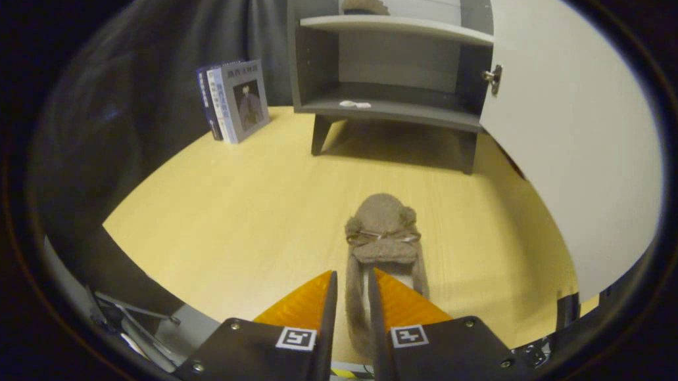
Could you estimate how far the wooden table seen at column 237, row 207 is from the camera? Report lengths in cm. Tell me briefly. Somewhere near 35.6 centimeters.
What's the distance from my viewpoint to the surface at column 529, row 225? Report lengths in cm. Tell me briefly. 27.5 centimeters.
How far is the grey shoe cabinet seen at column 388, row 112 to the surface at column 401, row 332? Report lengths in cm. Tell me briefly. Roughly 35.7 centimeters in a straight line.
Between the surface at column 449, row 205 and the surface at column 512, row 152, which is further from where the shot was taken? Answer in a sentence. The surface at column 449, row 205 is more distant.
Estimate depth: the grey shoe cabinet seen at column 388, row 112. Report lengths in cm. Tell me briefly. Somewhere near 34.1 centimeters.
